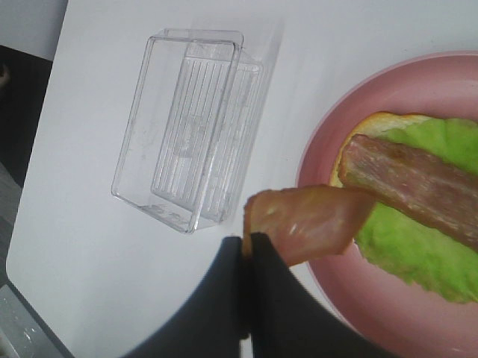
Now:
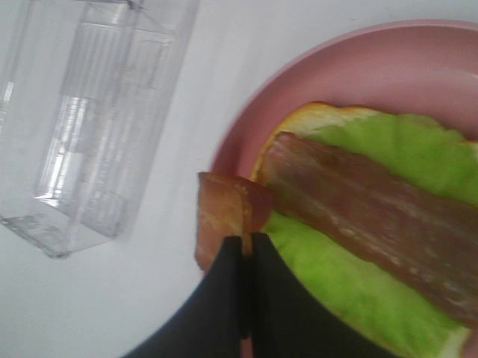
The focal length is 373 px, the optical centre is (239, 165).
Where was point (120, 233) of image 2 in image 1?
[226, 218]
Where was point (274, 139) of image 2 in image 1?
[350, 140]
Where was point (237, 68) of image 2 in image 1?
[316, 86]
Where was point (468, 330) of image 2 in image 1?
out of view
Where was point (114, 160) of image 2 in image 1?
[217, 163]
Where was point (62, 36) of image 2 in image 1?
[170, 68]
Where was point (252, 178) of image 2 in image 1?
[335, 170]
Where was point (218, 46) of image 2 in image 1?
[299, 70]
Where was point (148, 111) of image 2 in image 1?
[243, 123]
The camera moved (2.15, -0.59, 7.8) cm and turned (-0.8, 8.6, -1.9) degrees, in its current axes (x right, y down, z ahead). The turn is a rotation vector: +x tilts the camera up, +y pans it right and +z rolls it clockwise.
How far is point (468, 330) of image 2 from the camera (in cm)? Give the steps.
In image 1: out of view, so can't triangulate
Estimated depth ~ 16.1 cm
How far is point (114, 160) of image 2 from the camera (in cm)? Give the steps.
In image 1: (217, 163)
Lens distortion: small
With the camera's turn undone = (217, 163) rotated by (0.8, -8.6, 1.9) degrees = (160, 156)
Parallax in x = 160 - 114 = 46 px
Pixels from centre = 160 - 239 = -79 px
Depth = (focal length * move right - pixels from centre * move ahead) / parallax = (373 * 2.15 - (-79) * 7.8) / 46 = (801.95 - (-616.2)) / 46 = 1418.15 / 46 = 30.8 cm
